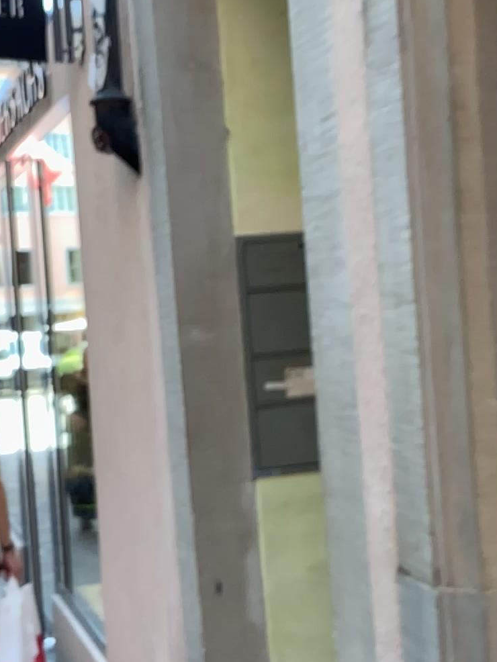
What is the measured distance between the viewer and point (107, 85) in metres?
3.27

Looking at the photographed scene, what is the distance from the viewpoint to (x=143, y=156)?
3083 mm

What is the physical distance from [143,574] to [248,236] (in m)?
1.17

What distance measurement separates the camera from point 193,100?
9.62 ft

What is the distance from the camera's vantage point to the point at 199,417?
2.95 m

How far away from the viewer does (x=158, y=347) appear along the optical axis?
295 centimetres

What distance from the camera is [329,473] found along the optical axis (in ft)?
6.72

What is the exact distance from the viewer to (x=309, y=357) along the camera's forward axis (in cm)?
286

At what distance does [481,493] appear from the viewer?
1628mm

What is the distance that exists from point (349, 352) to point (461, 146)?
0.43 meters

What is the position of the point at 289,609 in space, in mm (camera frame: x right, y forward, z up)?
(114, 3020, -778)

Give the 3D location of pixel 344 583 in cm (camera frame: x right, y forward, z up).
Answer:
(18, 199, -47)

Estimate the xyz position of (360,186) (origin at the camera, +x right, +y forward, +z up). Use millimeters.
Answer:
(182, 1785, 237)

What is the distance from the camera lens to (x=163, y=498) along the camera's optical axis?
10.1 feet
